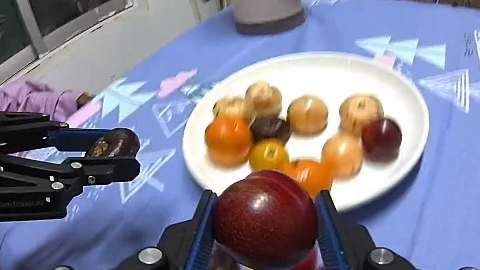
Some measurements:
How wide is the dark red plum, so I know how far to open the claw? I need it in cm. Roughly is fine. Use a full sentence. The real-world width of the dark red plum is close to 4cm.
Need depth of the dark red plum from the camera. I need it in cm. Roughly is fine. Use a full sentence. The dark red plum is at a depth of 10cm.
